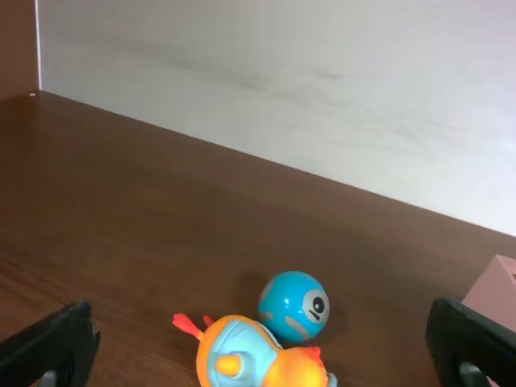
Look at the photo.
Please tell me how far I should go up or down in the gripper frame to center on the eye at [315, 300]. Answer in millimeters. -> 127 millimeters down.
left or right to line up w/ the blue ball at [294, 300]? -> Right.
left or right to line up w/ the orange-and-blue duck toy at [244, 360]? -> Left.
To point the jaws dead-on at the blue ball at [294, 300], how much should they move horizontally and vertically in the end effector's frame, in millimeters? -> 23 millimeters to the right / 125 millimeters down.
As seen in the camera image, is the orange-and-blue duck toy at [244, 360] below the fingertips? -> Yes.
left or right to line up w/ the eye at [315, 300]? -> Right.
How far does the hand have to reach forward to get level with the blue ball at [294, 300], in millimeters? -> Approx. 140 millimeters.
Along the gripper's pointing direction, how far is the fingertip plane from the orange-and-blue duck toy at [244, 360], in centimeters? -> Approx. 8.2 centimeters.
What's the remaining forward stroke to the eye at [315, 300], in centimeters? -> Approx. 14.3 centimeters.
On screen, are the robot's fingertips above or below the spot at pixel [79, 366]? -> Above.
